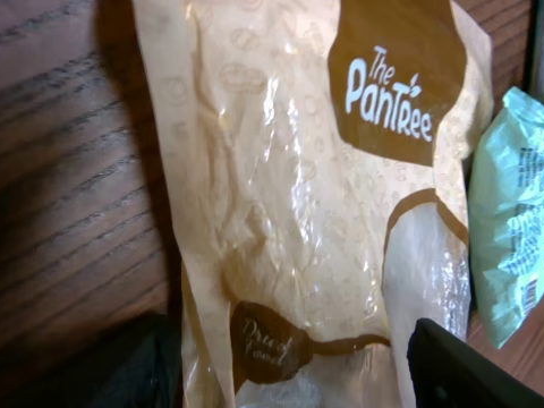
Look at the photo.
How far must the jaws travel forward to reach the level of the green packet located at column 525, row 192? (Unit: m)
0.07
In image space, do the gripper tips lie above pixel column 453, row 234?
no
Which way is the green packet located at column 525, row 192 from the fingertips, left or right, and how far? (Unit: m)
0.10 to the right
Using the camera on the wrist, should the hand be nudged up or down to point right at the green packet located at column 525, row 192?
up
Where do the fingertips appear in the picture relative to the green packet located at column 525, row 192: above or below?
below
